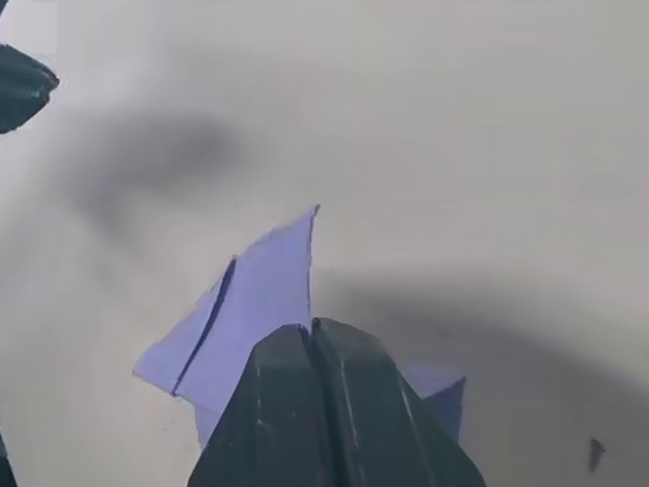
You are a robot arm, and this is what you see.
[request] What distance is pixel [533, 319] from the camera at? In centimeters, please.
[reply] Approximately 15.0 centimetres.
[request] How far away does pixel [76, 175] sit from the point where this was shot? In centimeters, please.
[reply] Approximately 33.3 centimetres.
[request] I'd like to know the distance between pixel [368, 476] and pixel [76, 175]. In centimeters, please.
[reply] Approximately 31.2 centimetres.
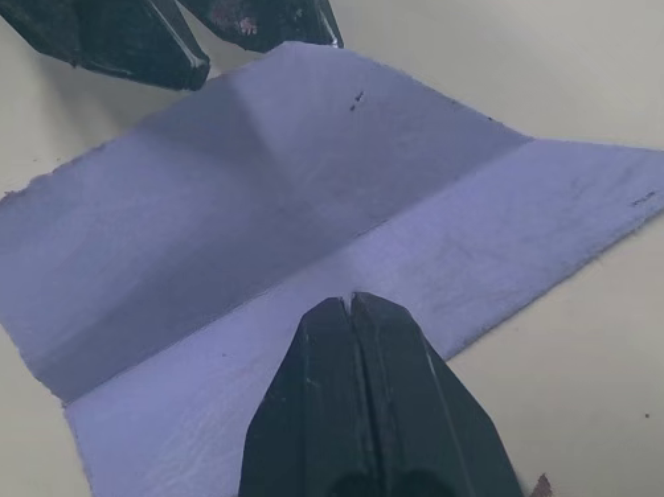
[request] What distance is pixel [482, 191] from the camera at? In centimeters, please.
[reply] Approximately 11.4 centimetres.
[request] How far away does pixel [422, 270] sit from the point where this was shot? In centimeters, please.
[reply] Approximately 10.7 centimetres.
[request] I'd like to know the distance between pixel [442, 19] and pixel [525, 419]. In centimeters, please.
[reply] Approximately 10.5 centimetres.
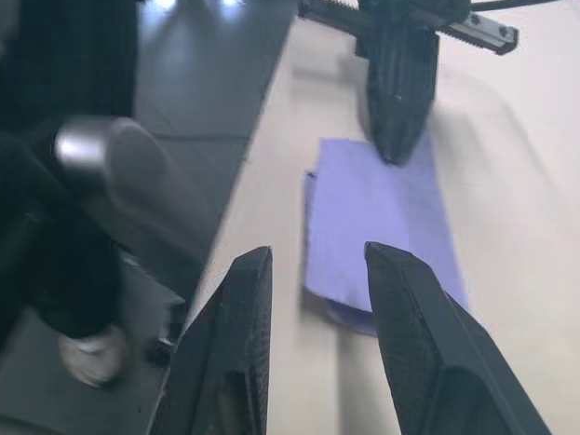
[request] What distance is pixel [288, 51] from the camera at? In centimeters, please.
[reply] Approximately 21.6 centimetres.
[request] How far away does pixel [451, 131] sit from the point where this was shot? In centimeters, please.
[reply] Approximately 21.4 centimetres.
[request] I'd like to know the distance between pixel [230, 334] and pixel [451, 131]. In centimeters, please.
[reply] Approximately 19.7 centimetres.
